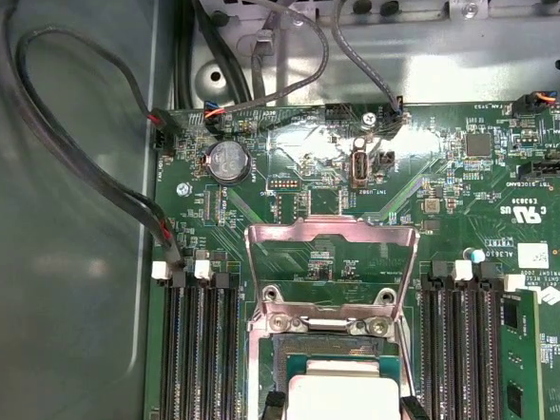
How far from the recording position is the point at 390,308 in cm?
17.5

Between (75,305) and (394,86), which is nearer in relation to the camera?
(75,305)

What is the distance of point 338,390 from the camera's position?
0.14 meters

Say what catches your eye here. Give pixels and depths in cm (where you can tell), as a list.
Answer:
- green motherboard (291, 173): 19.1 cm
- green module (520, 363): 14.9 cm
- cpu cover (333, 233)

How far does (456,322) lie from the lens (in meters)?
0.17

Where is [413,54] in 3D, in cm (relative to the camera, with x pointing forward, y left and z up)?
(20.6, -7.3, 8.5)

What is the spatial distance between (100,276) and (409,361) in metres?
0.14

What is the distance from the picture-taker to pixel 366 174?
0.572 ft

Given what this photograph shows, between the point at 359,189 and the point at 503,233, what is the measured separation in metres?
0.07

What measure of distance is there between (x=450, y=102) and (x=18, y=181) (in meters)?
0.18

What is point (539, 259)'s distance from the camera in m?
0.17

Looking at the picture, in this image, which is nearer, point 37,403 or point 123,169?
point 37,403

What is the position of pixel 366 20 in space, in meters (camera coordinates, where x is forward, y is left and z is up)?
(0.213, -0.049, 0.106)

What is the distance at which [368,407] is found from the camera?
0.14 m

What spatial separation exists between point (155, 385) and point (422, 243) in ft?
0.48

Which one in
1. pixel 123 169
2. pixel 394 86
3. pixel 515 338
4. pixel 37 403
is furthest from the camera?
pixel 394 86

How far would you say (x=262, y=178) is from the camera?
19.2 cm

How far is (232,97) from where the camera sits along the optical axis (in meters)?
0.22
